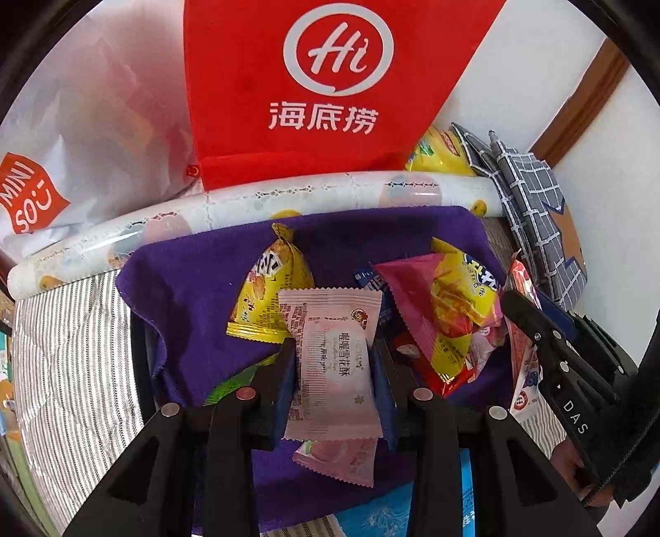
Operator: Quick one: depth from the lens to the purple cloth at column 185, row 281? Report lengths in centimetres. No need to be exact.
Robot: 18 centimetres
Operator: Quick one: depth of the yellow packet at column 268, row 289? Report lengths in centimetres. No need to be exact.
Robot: 15 centimetres
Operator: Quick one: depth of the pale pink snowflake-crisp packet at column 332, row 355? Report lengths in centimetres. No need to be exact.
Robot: 11 centimetres
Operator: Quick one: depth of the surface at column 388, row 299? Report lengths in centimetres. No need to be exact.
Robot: 19 centimetres
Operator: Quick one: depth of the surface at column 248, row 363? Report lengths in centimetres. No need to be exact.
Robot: 17 centimetres
